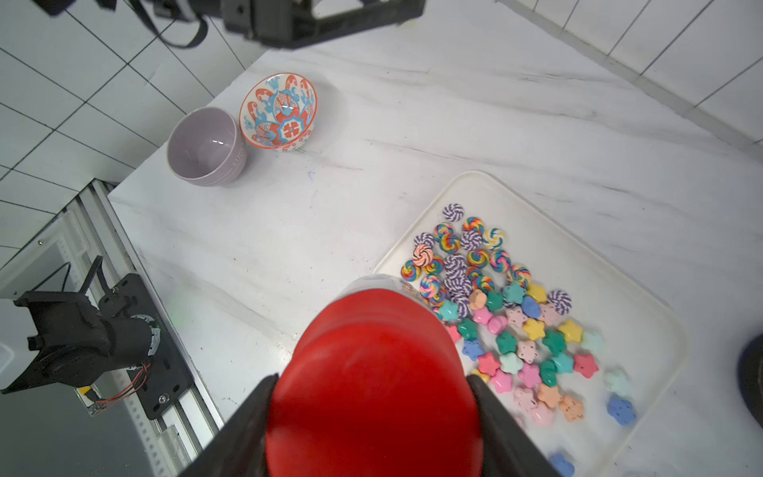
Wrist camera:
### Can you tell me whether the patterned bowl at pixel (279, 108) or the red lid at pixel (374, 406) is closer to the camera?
red lid

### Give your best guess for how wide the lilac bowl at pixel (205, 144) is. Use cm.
12.1

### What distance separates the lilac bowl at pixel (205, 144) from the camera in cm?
42.4

